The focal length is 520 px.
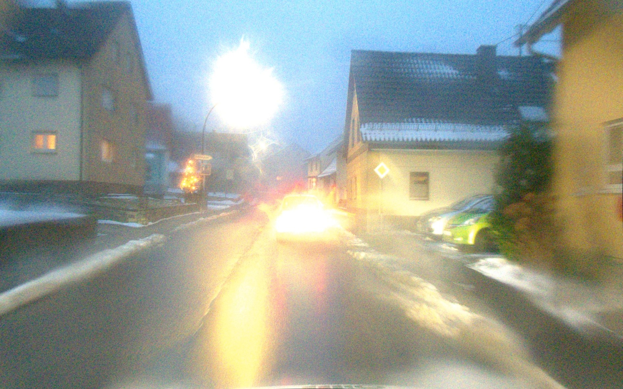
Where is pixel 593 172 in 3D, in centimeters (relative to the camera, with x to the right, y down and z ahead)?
(496, -32, 939)

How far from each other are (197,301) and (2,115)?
901 inches

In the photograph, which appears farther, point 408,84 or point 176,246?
point 408,84

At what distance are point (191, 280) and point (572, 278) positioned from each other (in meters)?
5.93

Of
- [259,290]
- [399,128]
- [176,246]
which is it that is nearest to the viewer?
[259,290]

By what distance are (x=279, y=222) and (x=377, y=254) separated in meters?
5.11

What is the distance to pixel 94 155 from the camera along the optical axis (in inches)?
1019

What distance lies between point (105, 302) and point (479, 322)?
4.92 metres

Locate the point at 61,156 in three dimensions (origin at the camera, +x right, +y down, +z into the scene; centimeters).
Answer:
(-1231, -159, 2532)

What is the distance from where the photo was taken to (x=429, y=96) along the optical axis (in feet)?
67.8

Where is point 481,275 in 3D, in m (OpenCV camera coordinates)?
(2.86, 1.38, 9.06)

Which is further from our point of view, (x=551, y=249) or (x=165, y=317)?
(x=551, y=249)

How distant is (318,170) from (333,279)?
2582 inches

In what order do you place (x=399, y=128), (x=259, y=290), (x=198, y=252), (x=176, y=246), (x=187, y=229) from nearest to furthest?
(x=259, y=290)
(x=198, y=252)
(x=176, y=246)
(x=399, y=128)
(x=187, y=229)

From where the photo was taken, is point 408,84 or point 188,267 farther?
point 408,84

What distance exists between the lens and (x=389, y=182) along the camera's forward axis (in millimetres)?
18811

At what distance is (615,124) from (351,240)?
8266 mm

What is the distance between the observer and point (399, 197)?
19039mm

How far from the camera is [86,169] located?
25.4 m

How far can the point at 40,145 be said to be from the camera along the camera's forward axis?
24957mm

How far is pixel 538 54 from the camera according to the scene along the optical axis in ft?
33.4

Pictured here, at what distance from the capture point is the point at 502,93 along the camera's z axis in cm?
2079

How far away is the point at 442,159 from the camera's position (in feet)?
62.9
